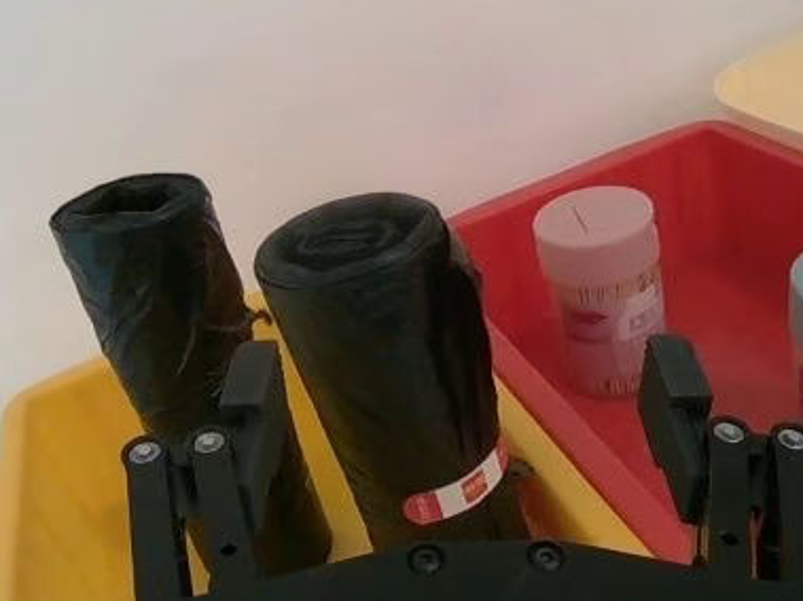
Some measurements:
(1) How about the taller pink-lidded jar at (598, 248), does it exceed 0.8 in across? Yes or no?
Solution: yes
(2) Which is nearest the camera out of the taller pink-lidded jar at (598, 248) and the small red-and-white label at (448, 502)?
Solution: the small red-and-white label
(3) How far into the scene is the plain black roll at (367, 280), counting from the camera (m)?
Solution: 0.19 m
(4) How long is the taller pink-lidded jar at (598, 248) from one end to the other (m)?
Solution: 0.09 m
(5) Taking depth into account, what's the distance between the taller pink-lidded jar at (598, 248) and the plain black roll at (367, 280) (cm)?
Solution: 16 cm
